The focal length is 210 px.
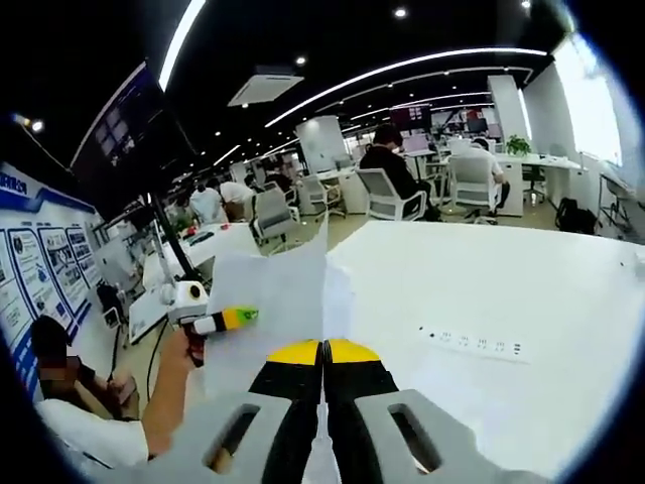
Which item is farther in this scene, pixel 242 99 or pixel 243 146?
pixel 243 146

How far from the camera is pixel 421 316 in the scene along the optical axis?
46.6 centimetres

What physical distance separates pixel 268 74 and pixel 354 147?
12.407 feet

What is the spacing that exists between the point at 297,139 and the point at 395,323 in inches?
223.28

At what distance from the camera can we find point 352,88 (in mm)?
4249

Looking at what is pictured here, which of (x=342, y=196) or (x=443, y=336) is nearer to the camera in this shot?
(x=443, y=336)

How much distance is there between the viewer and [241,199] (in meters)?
3.258

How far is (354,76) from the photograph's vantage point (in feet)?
10.214

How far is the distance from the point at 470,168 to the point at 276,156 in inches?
167.54

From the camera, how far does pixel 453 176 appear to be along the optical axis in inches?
74.33

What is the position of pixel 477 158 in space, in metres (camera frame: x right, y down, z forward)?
(1.500, -0.839, 1.534)

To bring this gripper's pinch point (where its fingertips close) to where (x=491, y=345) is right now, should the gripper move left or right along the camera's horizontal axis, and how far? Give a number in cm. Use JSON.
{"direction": "right", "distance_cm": 34.5}

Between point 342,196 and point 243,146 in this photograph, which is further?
point 243,146

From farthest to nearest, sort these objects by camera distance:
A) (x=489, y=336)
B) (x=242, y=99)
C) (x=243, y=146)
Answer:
(x=243, y=146), (x=242, y=99), (x=489, y=336)

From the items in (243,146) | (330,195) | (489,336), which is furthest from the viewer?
(243,146)

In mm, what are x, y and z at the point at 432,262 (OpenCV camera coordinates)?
(368, 59, 641)

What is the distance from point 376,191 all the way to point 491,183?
4.138 ft

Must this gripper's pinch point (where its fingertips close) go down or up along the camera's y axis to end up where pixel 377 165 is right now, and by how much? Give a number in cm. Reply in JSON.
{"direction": "up", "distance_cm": 73.6}

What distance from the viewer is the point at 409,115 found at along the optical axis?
7.348 feet

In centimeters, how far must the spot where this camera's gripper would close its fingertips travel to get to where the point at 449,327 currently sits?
41.3

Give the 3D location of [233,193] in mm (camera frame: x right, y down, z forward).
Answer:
(-1508, -876, 3279)

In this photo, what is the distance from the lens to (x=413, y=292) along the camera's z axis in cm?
55.0

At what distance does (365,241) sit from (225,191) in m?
3.118

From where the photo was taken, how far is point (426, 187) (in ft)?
6.302

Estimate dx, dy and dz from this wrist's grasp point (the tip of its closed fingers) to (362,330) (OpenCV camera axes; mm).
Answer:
(86, 156, 363)

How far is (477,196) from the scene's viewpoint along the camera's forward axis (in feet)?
5.715

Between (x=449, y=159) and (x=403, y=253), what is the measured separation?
1.700 meters
